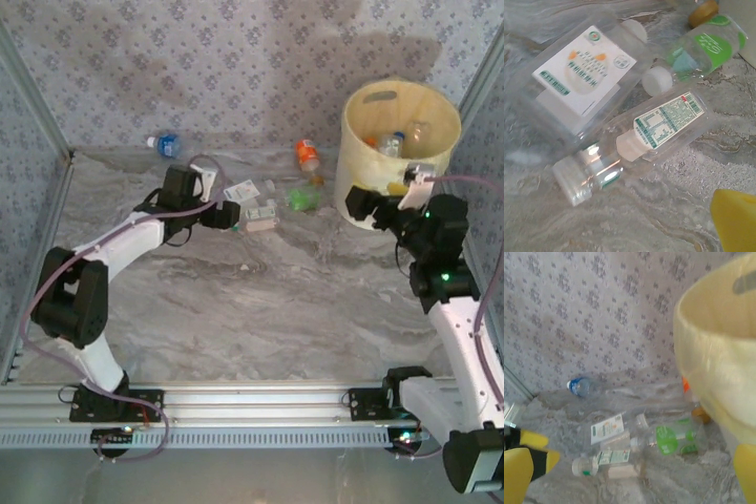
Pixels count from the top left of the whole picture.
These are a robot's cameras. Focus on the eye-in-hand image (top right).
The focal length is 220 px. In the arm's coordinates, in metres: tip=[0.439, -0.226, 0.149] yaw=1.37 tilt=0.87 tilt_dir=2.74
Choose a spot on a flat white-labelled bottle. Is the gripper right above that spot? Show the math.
Flat white-labelled bottle: pixel (583, 76)
Going straight down, the gripper lands at: (574, 207)
Error right in the picture ≈ -0.003 m
Error up in the picture ≈ 0.112 m
Picture right, in the arm's axes = (cos(yaw), sin(yaw)) = (cos(1.37), sin(1.37)) = (0.199, 0.980)
Picture up, in the arm's axes = (-sin(yaw), cos(yaw)) = (-0.980, 0.199)
Move = error right × picture right + error up × picture up = -0.003 × (0.199, 0.980) + 0.112 × (-0.980, 0.199) = (-0.110, 0.019) m
New position = tip + move = (0.439, -0.226) + (-0.110, 0.019) = (0.329, -0.207) m
Length of the move = √((-0.110)² + 0.019²) = 0.112 m
Lined up (within 0.02 m)? 0.112 ≥ 0.02, so no
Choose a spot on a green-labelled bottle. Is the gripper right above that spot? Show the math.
Green-labelled bottle: pixel (709, 43)
Going straight down, the gripper lands at: (574, 207)
Error right in the picture ≈ 0.139 m
Error up in the picture ≈ 0.172 m
Picture right, in the arm's axes = (cos(yaw), sin(yaw)) = (cos(1.37), sin(1.37)) = (0.199, 0.980)
Picture up, in the arm's axes = (-sin(yaw), cos(yaw)) = (-0.980, 0.199)
Move = error right × picture right + error up × picture up = 0.139 × (0.199, 0.980) + 0.172 × (-0.980, 0.199) = (-0.141, 0.170) m
New position = tip + move = (0.439, -0.226) + (-0.141, 0.170) = (0.298, -0.056) m
Length of the move = √((-0.141)² + 0.170²) = 0.221 m
Lined up (within 0.02 m)? 0.221 ≥ 0.02, so no
